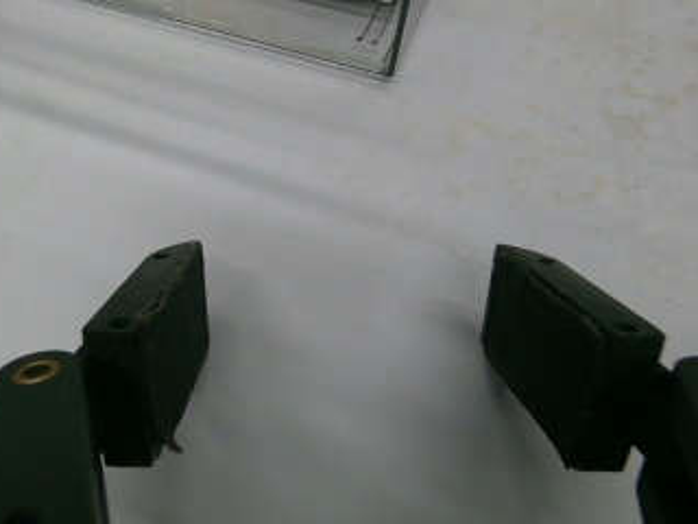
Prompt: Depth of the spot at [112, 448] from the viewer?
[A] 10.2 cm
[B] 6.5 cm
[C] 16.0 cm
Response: B

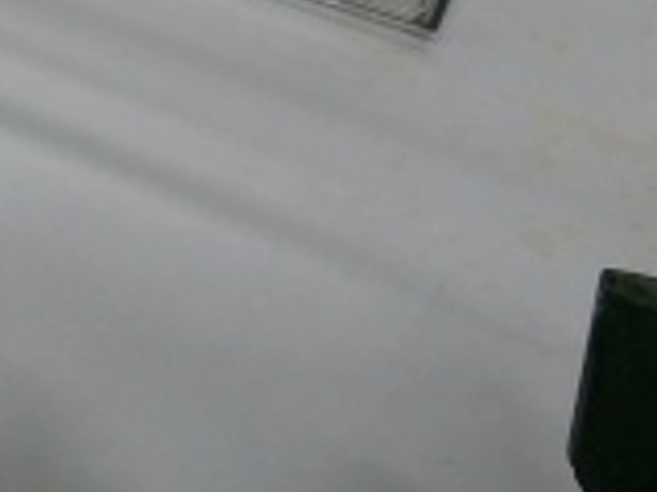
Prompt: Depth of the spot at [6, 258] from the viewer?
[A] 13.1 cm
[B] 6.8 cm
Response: A

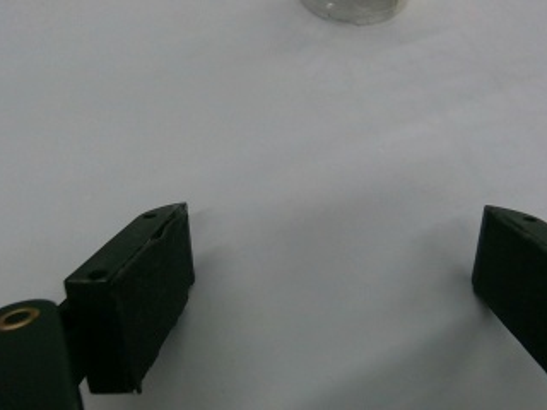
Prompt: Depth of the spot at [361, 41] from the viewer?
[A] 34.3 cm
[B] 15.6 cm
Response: B

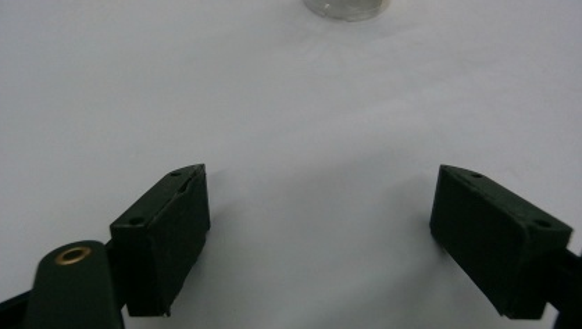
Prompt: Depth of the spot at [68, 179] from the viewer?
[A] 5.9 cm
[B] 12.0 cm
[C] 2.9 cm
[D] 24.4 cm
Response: B

